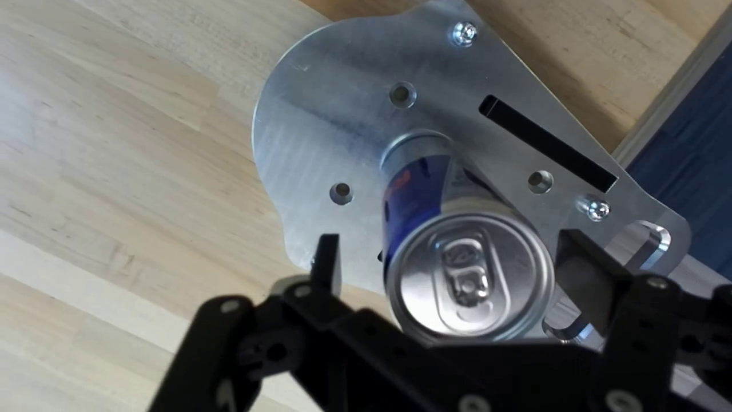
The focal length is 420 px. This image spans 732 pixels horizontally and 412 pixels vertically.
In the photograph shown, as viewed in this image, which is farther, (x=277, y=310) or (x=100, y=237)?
(x=100, y=237)

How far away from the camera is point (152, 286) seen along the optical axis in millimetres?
304

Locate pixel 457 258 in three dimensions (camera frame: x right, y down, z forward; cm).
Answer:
(3.1, 1.8, 14.4)

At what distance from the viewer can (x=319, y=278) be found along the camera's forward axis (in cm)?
12.7

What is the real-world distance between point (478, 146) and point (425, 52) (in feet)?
0.213

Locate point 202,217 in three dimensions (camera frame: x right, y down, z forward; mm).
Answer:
(-114, 7, 287)

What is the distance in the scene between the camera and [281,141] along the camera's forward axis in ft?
0.838

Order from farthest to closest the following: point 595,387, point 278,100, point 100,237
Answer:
point 100,237
point 278,100
point 595,387

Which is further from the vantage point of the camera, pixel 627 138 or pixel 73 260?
pixel 73 260

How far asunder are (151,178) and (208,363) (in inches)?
8.86

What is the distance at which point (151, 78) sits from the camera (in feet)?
0.848

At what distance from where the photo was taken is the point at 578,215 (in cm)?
27.4

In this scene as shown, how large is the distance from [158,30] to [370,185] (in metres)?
0.156

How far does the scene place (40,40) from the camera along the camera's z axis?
25.3 cm

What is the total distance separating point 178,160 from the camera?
27.5cm

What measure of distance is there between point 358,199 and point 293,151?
0.050 m

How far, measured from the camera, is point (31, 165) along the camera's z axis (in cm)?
27.8

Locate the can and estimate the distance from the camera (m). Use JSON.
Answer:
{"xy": [466, 240], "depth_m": 0.144}
